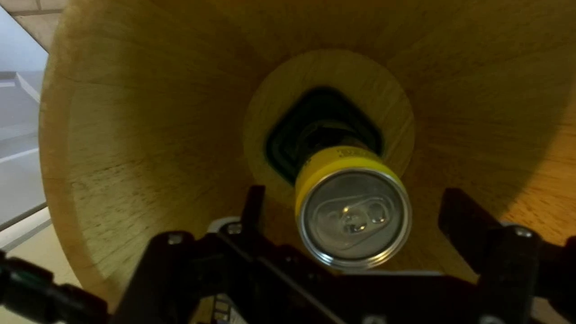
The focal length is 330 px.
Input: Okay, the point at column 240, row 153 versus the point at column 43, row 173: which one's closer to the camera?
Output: the point at column 43, row 173
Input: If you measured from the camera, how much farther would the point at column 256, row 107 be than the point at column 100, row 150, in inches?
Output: approx. 4.3 in
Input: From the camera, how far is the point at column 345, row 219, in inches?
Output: approx. 6.3 in
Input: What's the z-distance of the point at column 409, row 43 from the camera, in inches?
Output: approx. 9.5 in
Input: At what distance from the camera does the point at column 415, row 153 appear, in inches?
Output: approx. 11.6 in
